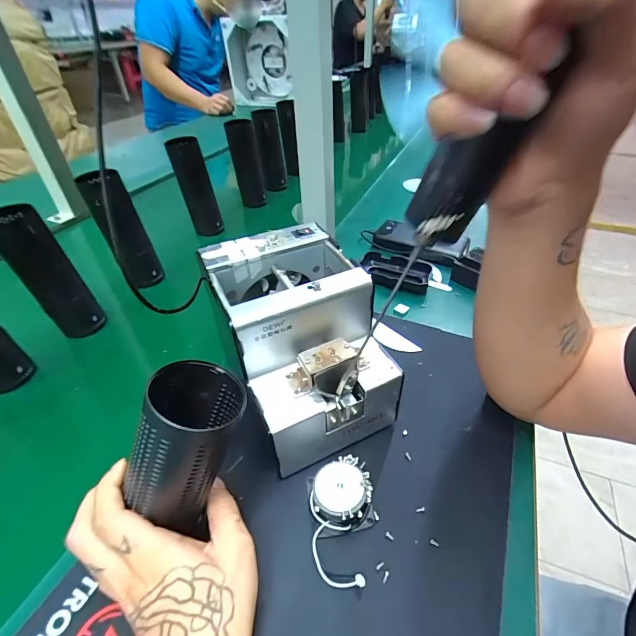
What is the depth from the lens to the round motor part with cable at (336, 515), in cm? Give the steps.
Edges: (340, 456), (348, 589)
Physical size parallel to the image plane ≈ 10.6 cm
Size in pixels = √((348 − 340)² + (589 − 456)²) = 133 px
Focal length ≈ 370 px
Depth = focal length × physical size ÷ size in pixels = 370 × 10.6 ÷ 133 = 29.5 cm
